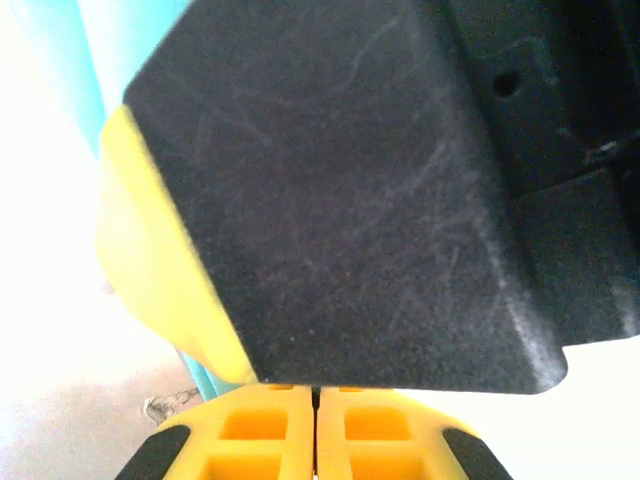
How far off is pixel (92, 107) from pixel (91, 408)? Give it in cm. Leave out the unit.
5.9
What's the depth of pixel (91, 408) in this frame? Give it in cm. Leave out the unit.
7.6
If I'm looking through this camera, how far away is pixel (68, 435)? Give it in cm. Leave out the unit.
7.4
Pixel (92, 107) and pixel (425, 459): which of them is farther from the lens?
pixel (92, 107)
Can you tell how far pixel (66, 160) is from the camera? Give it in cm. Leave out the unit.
7.6
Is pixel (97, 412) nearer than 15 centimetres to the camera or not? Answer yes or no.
yes
